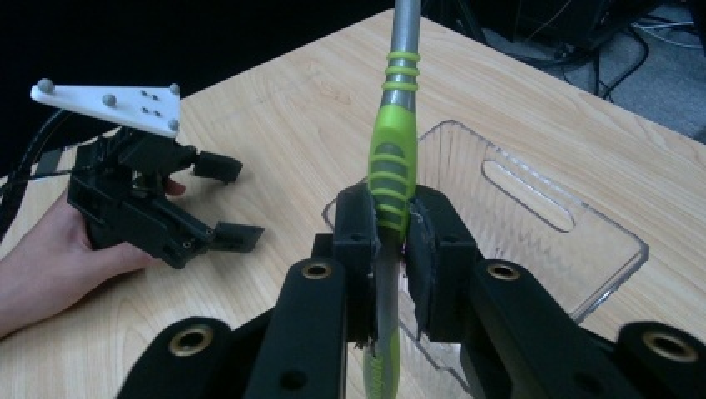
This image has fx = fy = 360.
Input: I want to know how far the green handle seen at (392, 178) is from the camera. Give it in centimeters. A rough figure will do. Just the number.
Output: 9
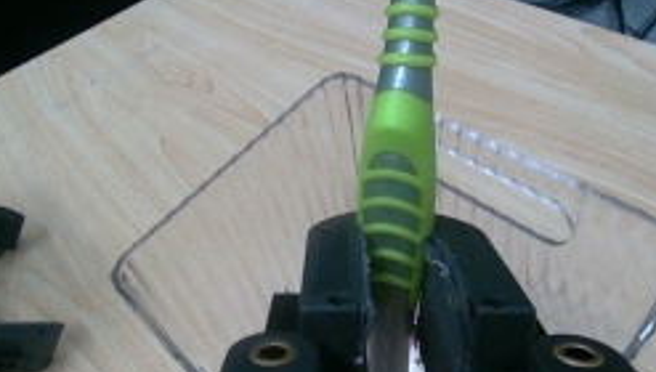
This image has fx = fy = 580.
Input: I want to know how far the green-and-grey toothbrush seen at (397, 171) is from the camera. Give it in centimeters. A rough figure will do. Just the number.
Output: 9
